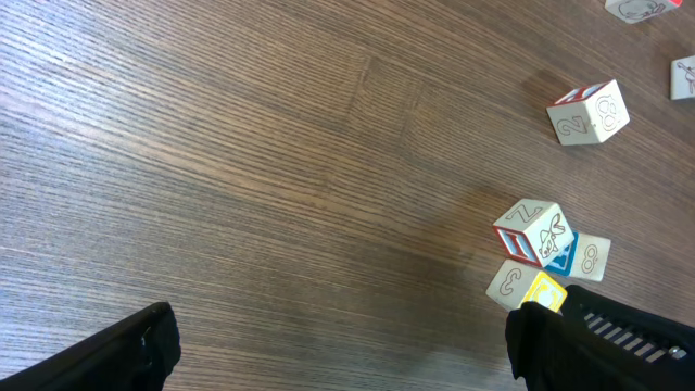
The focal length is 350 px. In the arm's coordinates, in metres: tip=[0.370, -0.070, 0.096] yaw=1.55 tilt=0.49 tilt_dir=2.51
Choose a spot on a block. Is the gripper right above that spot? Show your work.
Block: pixel (532, 227)
Going straight down, the gripper lands at: (291, 245)
Offset right in the picture: about 0.140 m
Offset up in the picture: about 0.010 m
Picture right, in the arm's axes = (cos(yaw), sin(yaw)) = (cos(1.55), sin(1.55)) = (0.021, 1.000)
Picture up, in the arm's axes = (-sin(yaw), cos(yaw)) = (-1.000, 0.021)
Move = offset right * picture right + offset up * picture up = 0.140 * (0.021, 1.000) + 0.010 * (-1.000, 0.021) = (-0.007, 0.140) m
New position = tip + move = (0.370, -0.070) + (-0.007, 0.140) = (0.363, 0.070) m
Distance to move = sqrt((-0.007)^2 + 0.140^2) = 0.140 m
Lined up (within 0.02 m)? 0.140 >= 0.02, so no
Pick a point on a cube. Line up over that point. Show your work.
Cube: pixel (588, 114)
Going straight down, the gripper lands at: (291, 245)
Offset right in the picture: about 0.178 m
Offset up in the picture: about 0.080 m
Picture right, in the arm's axes = (cos(yaw), sin(yaw)) = (cos(1.55), sin(1.55)) = (0.021, 1.000)
Picture up, in the arm's axes = (-sin(yaw), cos(yaw)) = (-1.000, 0.021)
Move = offset right * picture right + offset up * picture up = 0.178 * (0.021, 1.000) + 0.080 * (-1.000, 0.021) = (-0.076, 0.180) m
New position = tip + move = (0.370, -0.070) + (-0.076, 0.180) = (0.294, 0.110) m
Distance to move = sqrt((-0.076)^2 + 0.180^2) = 0.195 m
Lined up before the move (within 0.02 m)? 0.195 >= 0.02, so no
